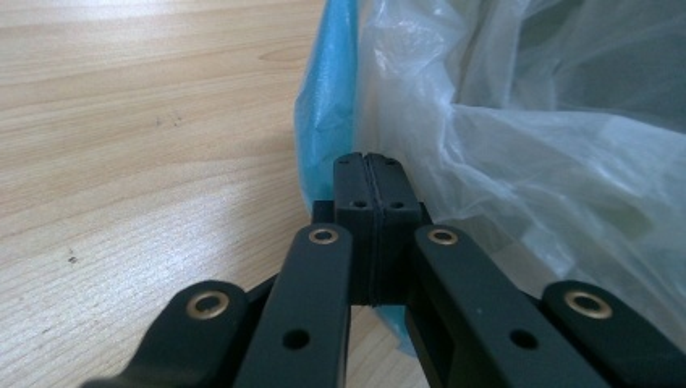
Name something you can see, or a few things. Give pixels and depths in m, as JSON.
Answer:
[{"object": "blue hem", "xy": [329, 105], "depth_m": 0.133}]

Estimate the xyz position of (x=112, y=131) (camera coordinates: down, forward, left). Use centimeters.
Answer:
(-3.2, 17.7, 11.7)

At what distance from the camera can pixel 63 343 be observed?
13.5 cm

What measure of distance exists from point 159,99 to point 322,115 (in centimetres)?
11.7

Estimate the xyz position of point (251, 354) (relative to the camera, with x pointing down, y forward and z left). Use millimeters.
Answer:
(22, 48, 13)

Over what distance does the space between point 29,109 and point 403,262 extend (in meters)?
0.190

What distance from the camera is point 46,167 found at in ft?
0.518

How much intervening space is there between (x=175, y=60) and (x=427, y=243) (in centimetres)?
20.2

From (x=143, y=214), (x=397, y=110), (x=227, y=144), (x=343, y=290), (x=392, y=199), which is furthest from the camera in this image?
(x=227, y=144)

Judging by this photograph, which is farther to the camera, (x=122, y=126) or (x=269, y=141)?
(x=269, y=141)

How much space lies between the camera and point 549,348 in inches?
1.94

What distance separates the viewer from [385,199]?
92mm

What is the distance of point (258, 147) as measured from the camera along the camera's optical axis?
0.681 ft

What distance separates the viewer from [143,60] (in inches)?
7.94

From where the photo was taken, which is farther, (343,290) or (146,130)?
(146,130)

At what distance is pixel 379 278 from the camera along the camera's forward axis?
91 millimetres

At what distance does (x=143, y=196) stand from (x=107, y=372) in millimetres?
77

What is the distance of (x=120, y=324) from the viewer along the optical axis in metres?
0.144
